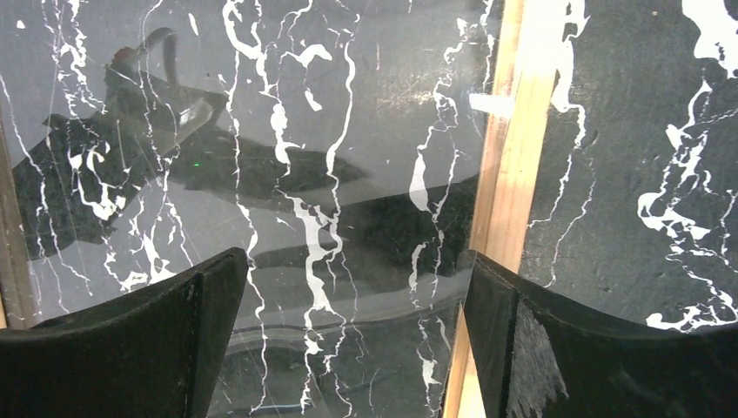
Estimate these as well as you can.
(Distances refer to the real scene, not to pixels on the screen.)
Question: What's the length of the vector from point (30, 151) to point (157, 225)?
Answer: 3.5 in or so.

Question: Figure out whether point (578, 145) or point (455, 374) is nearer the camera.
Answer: It looks like point (578, 145) is nearer.

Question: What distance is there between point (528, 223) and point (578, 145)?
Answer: That's roughly 1.5 in.

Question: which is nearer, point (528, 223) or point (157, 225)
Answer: Looks like point (528, 223).

